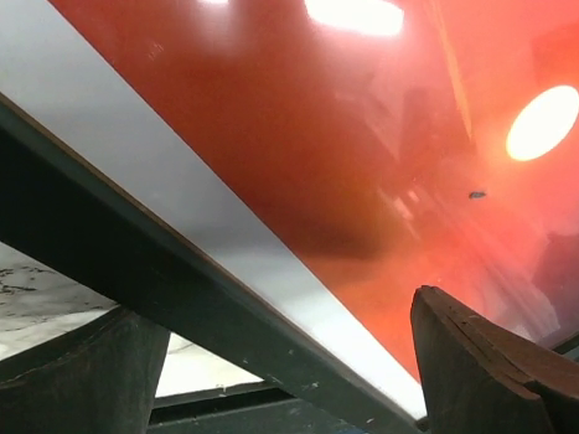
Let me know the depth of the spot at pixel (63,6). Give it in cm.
8.4
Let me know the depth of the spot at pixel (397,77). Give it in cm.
11.4
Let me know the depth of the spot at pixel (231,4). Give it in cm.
9.2
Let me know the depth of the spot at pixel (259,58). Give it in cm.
10.0
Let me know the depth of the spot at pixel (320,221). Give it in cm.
13.9
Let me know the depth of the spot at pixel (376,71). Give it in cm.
11.1
